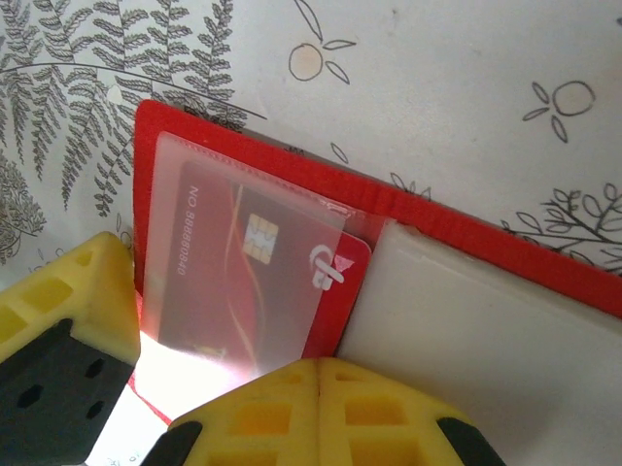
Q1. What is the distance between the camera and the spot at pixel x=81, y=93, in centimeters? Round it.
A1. 12 centimeters

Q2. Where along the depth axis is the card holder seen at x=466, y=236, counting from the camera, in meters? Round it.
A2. 0.07 meters

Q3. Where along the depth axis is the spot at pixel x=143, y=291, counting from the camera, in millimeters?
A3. 123 millimeters

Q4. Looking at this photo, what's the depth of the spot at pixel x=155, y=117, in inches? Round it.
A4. 4 inches

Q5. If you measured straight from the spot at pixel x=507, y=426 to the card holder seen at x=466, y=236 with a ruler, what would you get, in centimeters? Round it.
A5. 4 centimeters

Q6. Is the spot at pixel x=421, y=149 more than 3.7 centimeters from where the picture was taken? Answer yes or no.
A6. yes

